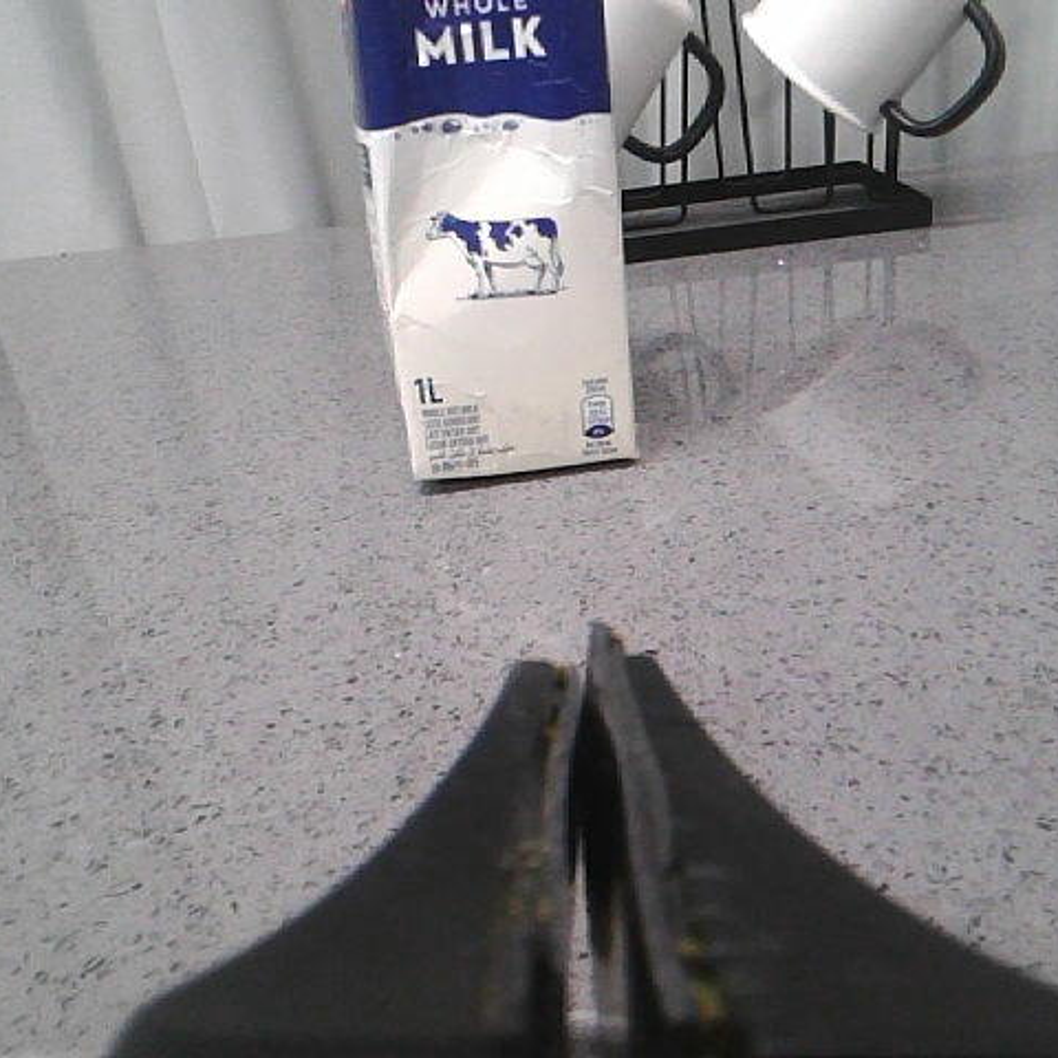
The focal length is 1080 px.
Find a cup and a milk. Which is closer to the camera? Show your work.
Cup: pixel (851, 54), depth ≈ 52.4 cm
Milk: pixel (483, 133), depth ≈ 30.7 cm
Comparison: 30.7 < 52.4
Answer: milk
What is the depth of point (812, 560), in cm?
29.2
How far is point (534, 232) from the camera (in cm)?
31.8
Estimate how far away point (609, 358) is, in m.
0.338
